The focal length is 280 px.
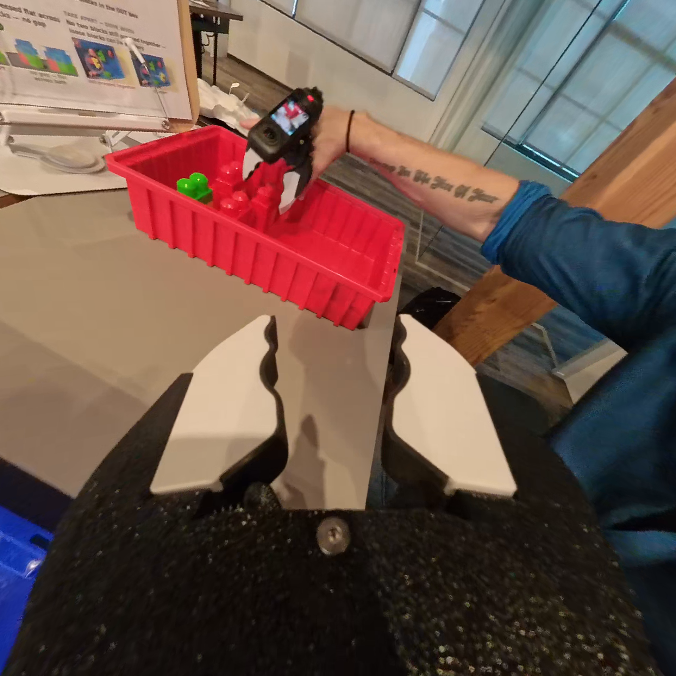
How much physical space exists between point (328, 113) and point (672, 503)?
61.0 cm

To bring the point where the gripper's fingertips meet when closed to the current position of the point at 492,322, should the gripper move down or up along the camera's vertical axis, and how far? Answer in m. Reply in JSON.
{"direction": "up", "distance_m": 0.043}

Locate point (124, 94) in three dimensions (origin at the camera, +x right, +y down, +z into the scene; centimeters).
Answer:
(-30.1, -34.3, 40.1)

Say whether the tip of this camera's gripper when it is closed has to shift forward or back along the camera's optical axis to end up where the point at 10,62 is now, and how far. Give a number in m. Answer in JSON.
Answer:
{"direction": "forward", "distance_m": 0.172}

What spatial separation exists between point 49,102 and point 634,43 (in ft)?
18.64

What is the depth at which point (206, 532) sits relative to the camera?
4.9 centimetres

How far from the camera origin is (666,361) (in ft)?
0.95

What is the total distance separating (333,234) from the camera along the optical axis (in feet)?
2.05

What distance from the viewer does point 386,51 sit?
3950 mm

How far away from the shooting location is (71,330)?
12.49 inches

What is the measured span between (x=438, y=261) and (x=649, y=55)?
148.01 inches

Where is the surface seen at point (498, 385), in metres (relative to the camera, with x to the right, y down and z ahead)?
(0.326, 0.096, 0.578)

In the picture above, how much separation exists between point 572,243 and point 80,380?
1.999 ft

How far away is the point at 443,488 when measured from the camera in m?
0.06

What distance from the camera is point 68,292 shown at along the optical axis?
34.4cm

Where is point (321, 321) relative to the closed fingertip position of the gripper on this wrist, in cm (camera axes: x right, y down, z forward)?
(-2.6, -1.8, 32.7)

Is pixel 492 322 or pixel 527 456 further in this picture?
pixel 492 322

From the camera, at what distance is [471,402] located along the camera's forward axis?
0.263 ft

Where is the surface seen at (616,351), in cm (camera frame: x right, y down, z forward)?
(185.4, 9.0, 188.7)

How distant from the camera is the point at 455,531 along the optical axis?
49 mm

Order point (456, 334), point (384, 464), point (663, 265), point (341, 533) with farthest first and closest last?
point (456, 334) > point (663, 265) > point (384, 464) > point (341, 533)

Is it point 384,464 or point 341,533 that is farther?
point 384,464

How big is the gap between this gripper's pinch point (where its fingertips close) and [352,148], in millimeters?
425

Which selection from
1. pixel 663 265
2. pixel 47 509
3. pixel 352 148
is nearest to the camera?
pixel 47 509

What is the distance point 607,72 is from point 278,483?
5.71 m

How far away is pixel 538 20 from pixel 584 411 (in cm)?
518.1

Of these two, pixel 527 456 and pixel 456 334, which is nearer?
pixel 527 456
